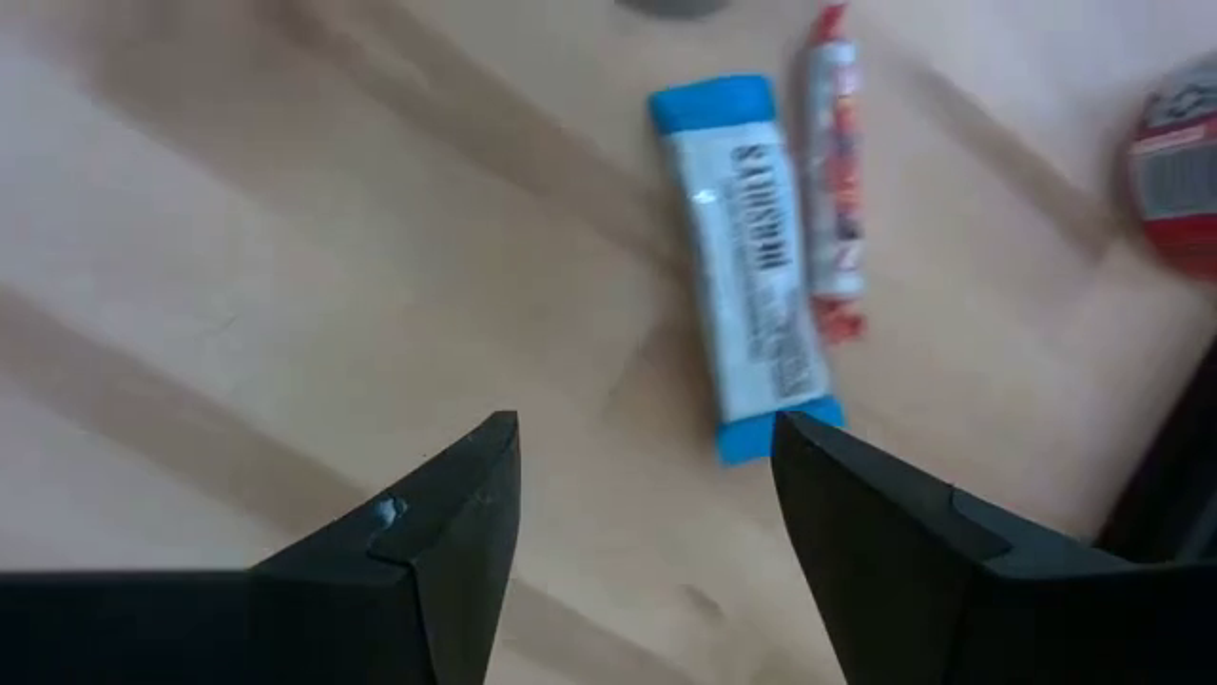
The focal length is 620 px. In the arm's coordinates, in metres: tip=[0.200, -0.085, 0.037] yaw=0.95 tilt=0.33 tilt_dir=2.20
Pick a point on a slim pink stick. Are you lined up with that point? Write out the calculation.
Slim pink stick: pixel (833, 172)
Where the gripper would land: (623, 401)
Offset right in the image ≈ 0.054 m
Offset up in the image ≈ 0.059 m
Image right, in the arm's axes = (cos(yaw), sin(yaw)) = (cos(0.95), sin(0.95)) = (0.582, 0.813)
Image up, in the arm's axes = (-sin(yaw), cos(yaw)) = (-0.813, 0.582)
Move = offset right · image right + offset up · image up = 0.054 · (0.582, 0.813) + 0.059 · (-0.813, 0.582) = (-0.017, 0.078) m
New position = tip + move = (0.200, -0.085) + (-0.017, 0.078) = (0.183, -0.007) m
Length of the move = √((-0.017)² + 0.078²) = 0.080 m
Lined up (within 0.02 m)? 0.080 ≥ 0.02, so no
